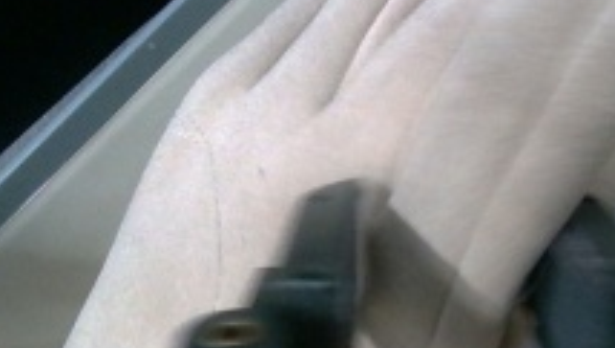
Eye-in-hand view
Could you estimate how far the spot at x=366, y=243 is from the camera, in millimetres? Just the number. 98
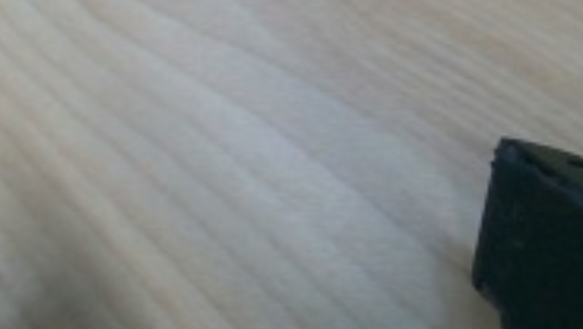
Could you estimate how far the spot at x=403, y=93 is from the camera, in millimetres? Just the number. 129
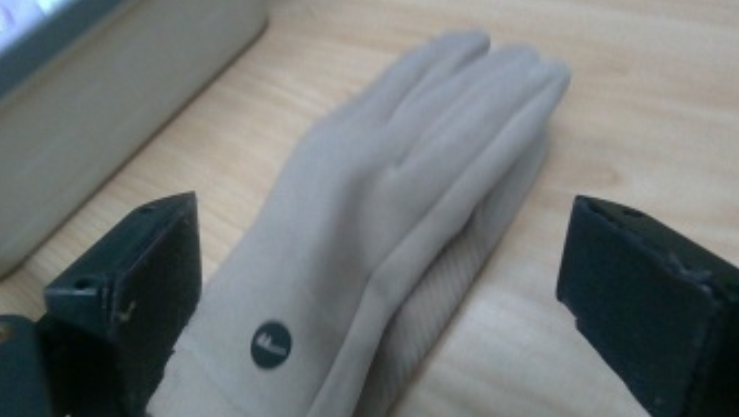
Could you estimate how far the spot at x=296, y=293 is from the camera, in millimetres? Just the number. 165
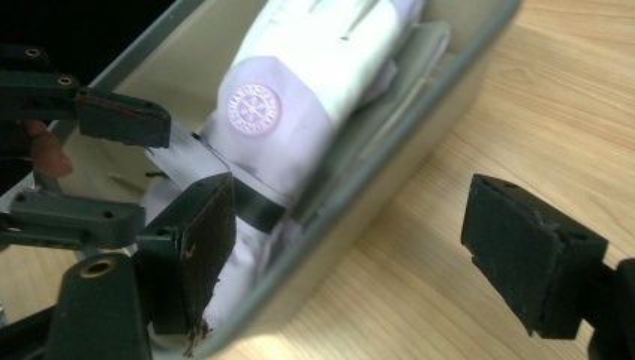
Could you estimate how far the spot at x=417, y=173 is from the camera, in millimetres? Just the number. 223
